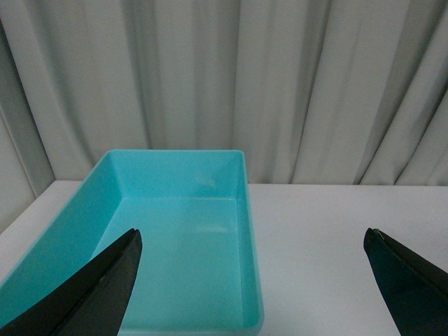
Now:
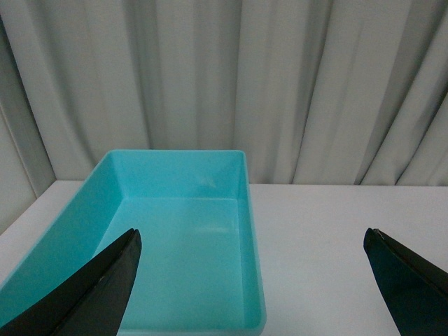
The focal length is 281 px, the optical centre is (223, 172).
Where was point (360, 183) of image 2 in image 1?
[359, 182]
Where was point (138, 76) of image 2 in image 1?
[137, 76]
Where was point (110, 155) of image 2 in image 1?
[109, 155]
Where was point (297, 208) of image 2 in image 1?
[296, 207]
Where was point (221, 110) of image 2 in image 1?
[220, 110]
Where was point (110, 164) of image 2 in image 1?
[109, 164]
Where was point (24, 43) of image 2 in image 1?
[23, 43]
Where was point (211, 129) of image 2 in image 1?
[210, 129]
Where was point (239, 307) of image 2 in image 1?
[238, 307]
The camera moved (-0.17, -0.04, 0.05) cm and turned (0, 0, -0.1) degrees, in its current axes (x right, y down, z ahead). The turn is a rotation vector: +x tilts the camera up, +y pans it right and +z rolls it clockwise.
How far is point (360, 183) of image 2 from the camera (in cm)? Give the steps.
Same point in image 1: (359, 182)
Lens distortion: small
Without the rotation = (359, 182) rotated by (0, 0, 0.1) degrees = (359, 182)
Parallax in x = 359 − 360 = -1 px, too small to triangulate
Depth by eye ≈ 58.8 cm
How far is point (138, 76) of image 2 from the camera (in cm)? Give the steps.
Same point in image 1: (137, 76)
Lens distortion: small
Without the rotation = (137, 76) rotated by (0, 0, 0.1) degrees = (137, 76)
Parallax in x = 137 − 138 = -1 px, too small to triangulate
Depth by eye ≈ 45.7 cm
